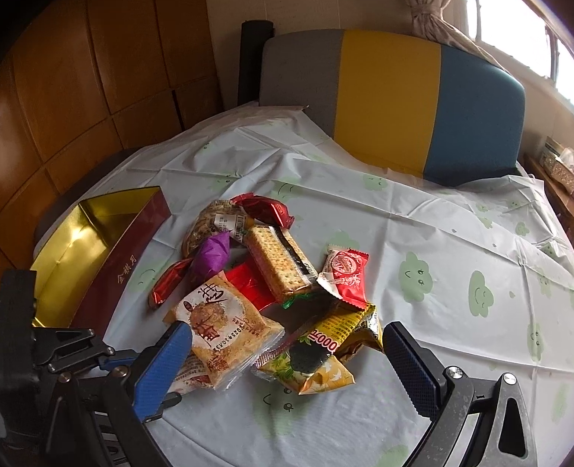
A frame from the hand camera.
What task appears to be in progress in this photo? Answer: Picking up and sorting items
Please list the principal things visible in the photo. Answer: Snack packets, open box, bed, patterned sheet, headboard, gripper
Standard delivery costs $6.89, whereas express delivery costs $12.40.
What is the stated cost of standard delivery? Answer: The stated cost of standard delivery is $6.89.
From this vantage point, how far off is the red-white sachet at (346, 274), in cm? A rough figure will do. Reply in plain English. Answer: Its depth is about 20 cm.
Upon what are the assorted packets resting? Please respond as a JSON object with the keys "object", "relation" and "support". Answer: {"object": "assorted packets", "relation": "on", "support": "bed"}
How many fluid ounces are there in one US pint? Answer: 16 fluid ounces
